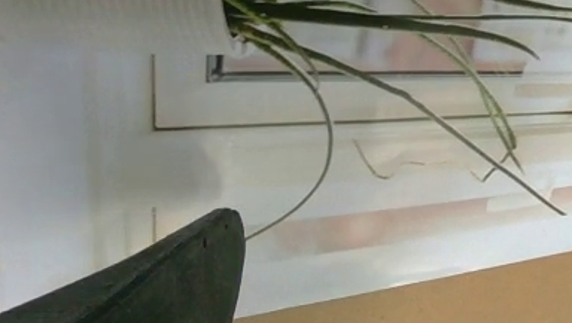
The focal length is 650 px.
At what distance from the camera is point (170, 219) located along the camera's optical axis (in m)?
0.17

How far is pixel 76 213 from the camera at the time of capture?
16.1 centimetres

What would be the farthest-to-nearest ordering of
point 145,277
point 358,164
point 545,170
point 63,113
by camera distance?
point 545,170, point 358,164, point 63,113, point 145,277

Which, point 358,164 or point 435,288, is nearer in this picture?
point 358,164

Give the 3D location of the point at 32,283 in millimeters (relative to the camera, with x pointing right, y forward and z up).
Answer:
(-57, 166, -28)

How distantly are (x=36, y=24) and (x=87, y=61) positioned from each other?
0.01 metres

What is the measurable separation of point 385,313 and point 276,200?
0.203 feet

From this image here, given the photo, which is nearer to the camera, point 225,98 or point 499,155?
point 225,98

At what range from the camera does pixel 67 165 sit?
155mm

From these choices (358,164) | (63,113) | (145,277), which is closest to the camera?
(145,277)

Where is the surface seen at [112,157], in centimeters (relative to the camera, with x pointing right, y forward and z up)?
(-3.8, 15.7, 0.1)

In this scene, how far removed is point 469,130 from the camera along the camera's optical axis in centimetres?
18.4

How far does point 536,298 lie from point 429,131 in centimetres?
9.6

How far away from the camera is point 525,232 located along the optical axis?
21.2 centimetres

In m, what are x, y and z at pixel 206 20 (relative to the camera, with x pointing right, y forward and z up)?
(-0.017, 0.148, 0.031)

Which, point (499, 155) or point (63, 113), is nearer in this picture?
point (63, 113)

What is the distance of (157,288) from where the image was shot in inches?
4.35

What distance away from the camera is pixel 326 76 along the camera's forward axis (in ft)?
0.53

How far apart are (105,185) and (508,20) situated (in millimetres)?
111

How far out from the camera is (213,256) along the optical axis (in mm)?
136

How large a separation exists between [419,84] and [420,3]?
0.073ft

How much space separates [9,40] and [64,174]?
0.03 m

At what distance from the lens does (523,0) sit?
168mm
